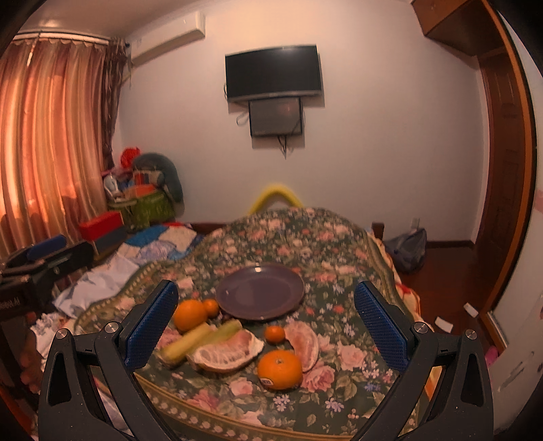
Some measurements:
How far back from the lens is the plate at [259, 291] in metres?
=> From where the picture was taken, the plate at [259, 291] is about 0.45 m away.
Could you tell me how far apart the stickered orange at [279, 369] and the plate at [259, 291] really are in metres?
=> The 3D distance between the stickered orange at [279, 369] and the plate at [259, 291] comes to 0.23 m.
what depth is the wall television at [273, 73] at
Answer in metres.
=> From the lens, the wall television at [273, 73] is about 1.26 m away.
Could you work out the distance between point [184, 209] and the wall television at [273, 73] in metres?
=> Measured point to point, point [184, 209] and the wall television at [273, 73] are 1.44 m apart.
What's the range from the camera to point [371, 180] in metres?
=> From the lens, point [371, 180] is about 1.49 m away.
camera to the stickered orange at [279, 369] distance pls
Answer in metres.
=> Looking through the camera, the stickered orange at [279, 369] is about 0.22 m away.
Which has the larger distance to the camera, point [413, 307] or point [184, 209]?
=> As for point [413, 307] and point [184, 209], the farther away is point [184, 209].
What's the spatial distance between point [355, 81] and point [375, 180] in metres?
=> The distance from point [355, 81] to point [375, 180] is 0.81 m.
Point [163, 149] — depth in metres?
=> Looking through the camera, point [163, 149] is about 1.73 m away.
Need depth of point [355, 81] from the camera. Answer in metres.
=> From the lens, point [355, 81] is about 1.22 m away.
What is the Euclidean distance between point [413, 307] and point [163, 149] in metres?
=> In the real scene, point [413, 307] and point [163, 149] are separated by 2.10 m, point to point.
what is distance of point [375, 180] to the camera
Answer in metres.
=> Seen from the camera, point [375, 180] lies at a depth of 1.48 m.
